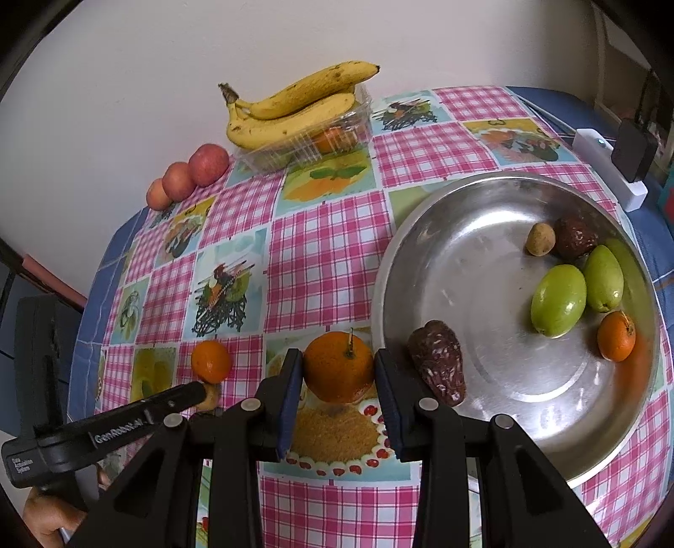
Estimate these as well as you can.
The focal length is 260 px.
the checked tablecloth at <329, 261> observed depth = 9.0 inches
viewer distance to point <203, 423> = 2.7 inches
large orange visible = yes
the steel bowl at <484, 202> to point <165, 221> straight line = 20.7 inches
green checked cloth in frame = no
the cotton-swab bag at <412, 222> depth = not in frame
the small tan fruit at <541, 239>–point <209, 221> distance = 15.4 inches
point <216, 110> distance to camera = 14.0 inches
